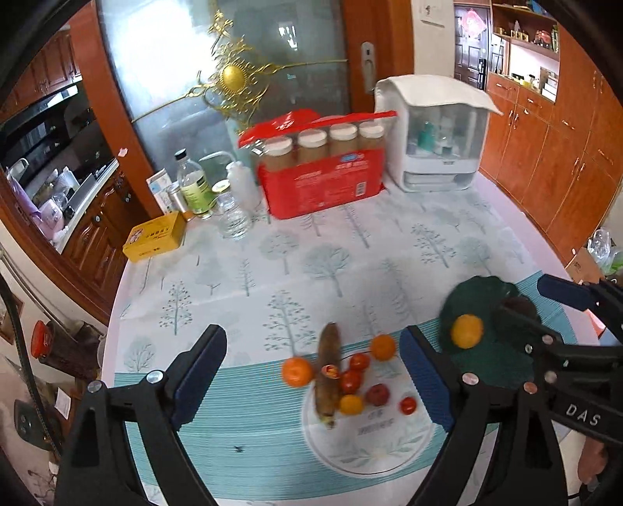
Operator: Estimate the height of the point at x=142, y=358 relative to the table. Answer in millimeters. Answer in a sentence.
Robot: Its height is 0 mm.
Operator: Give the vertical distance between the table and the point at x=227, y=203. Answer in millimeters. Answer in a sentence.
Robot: It's 47 mm up.
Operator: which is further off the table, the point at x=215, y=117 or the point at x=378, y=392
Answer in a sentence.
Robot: It's the point at x=215, y=117.
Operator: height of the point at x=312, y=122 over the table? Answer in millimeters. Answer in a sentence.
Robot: Its height is 216 mm.
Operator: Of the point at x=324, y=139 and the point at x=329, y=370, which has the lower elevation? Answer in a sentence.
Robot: The point at x=329, y=370 is lower.
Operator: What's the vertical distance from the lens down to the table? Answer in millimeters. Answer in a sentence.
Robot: The camera is at 369 mm.
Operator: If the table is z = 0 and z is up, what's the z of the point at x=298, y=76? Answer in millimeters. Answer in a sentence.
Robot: It's 290 mm up.
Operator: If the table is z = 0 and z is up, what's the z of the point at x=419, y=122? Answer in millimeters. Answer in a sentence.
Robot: Its height is 196 mm.
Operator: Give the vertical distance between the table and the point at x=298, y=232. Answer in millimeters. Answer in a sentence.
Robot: It's 0 mm up.
